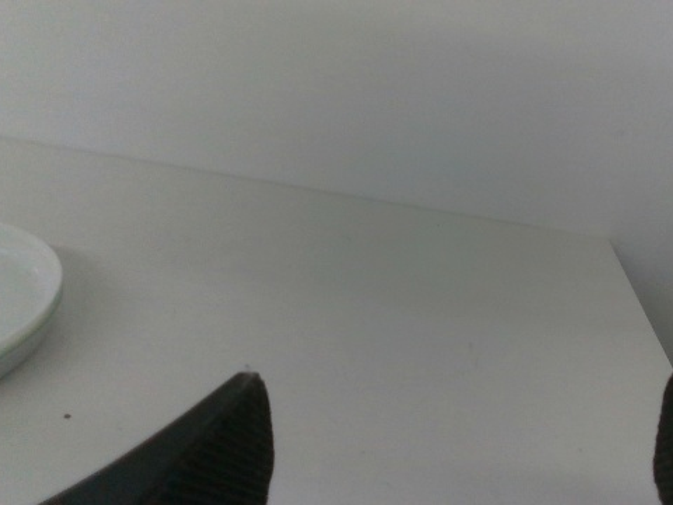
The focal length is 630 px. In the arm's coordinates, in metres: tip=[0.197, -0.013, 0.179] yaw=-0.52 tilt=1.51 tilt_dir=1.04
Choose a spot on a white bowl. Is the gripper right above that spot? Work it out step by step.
White bowl: at (21, 265)
Going straight down, the gripper lands: below the image
Error right in the image ~ -0.266 m
Error up in the image ~ 0.296 m
Image right, in the arm's axes = (cos(yaw), sin(yaw)) = (cos(-0.52), sin(-0.52)) = (0.868, -0.497)
Image up, in the arm's axes = (-sin(yaw), cos(yaw)) = (0.497, 0.868)
Move = error right * image right + error up * image up = -0.266 * (0.868, -0.497) + 0.296 * (0.497, 0.868) = (-0.084, 0.389) m
Target = tip + move = (0.197, -0.013) + (-0.084, 0.389) = (0.113, 0.376) m
Length of the move = sqrt((-0.084)**2 + 0.389**2) = 0.398 m
Lined up (within 0.02 m)? 0.398 >= 0.02, so no
